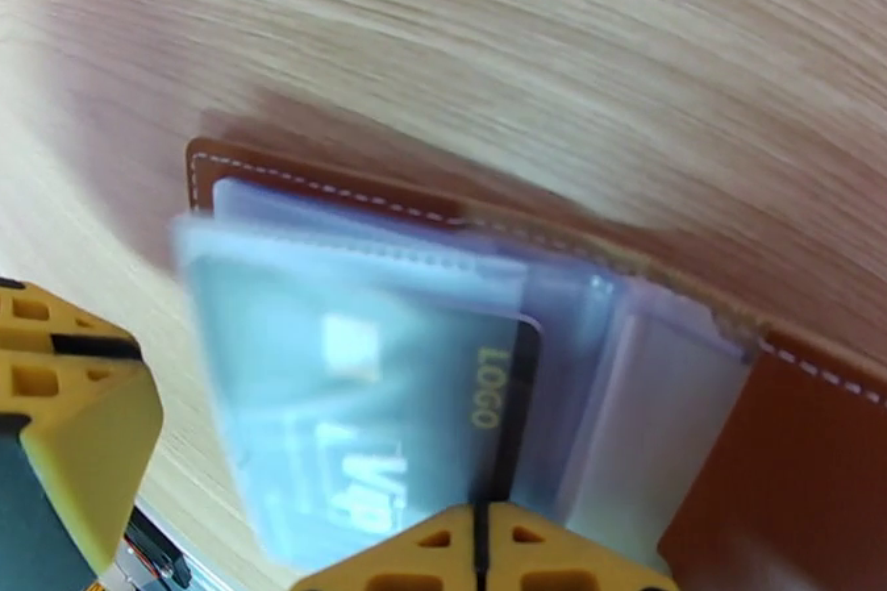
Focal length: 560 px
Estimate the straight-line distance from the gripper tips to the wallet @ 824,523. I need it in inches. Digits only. 2.3
